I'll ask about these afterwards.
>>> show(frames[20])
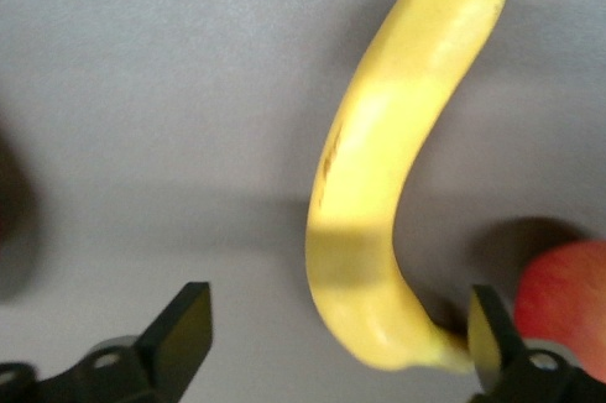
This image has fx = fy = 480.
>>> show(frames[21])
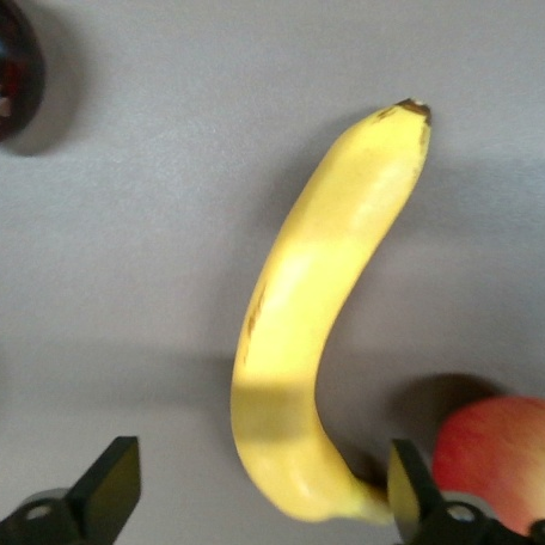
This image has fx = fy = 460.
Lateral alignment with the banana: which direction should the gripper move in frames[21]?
Right.
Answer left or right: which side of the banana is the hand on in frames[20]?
Left.
